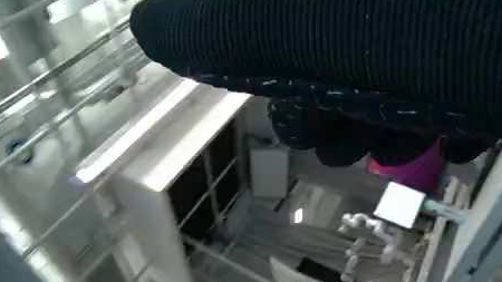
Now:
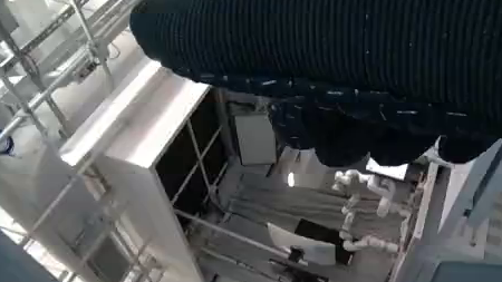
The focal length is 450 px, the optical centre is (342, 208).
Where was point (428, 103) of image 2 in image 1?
on the gripper
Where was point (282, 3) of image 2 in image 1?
moved
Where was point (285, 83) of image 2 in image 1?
on the gripper
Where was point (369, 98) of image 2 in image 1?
on the gripper
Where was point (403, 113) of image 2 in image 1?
on the gripper
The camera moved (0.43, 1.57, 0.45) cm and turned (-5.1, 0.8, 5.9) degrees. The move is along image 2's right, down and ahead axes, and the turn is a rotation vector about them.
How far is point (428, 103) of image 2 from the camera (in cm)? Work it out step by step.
Match in image 1: it moves with the camera, so can't triangulate
Depth by eye ≈ 8.0 cm
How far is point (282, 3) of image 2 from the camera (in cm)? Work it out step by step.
Match in image 1: it moved, so can't triangulate
Depth by eye ≈ 8.1 cm
